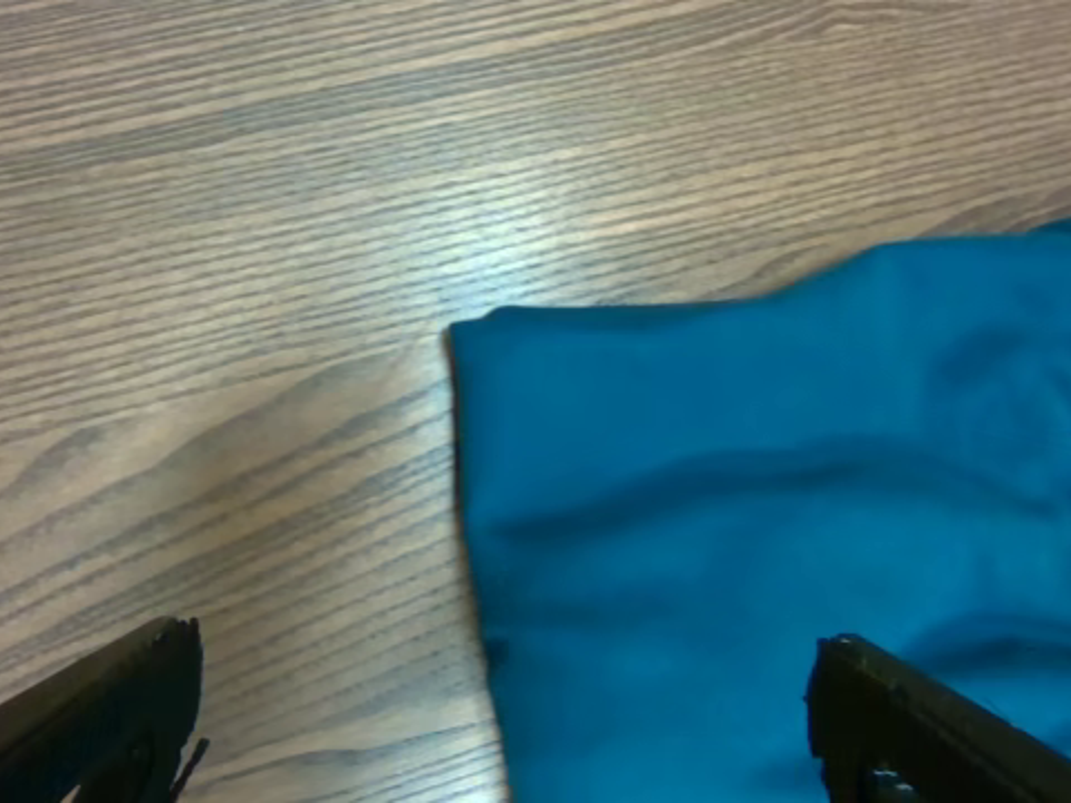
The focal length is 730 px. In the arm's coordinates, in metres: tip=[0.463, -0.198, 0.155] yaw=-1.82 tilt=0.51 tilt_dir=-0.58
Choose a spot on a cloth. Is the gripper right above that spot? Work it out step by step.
Cloth: at (873, 453)
Where the gripper would land: (425, 511)
Error right in the image ~ 0.153 m
Error up in the image ~ 0.020 m
Image right, in the arm's axes = (cos(yaw), sin(yaw)) = (cos(-1.82), sin(-1.82)) = (-0.247, -0.969)
Image up, in the arm's axes = (-sin(yaw), cos(yaw)) = (0.969, -0.247)
Move = error right * image right + error up * image up = 0.153 * (-0.247, -0.969) + 0.020 * (0.969, -0.247) = (-0.018, -0.153) m
Goal = tip + move = (0.463, -0.198) + (-0.018, -0.153) = (0.445, -0.351) m
Distance to move = sqrt((-0.018)**2 + (-0.153)**2) = 0.154 m
Lined up (within 0.02 m)? 0.154 >= 0.02, so no
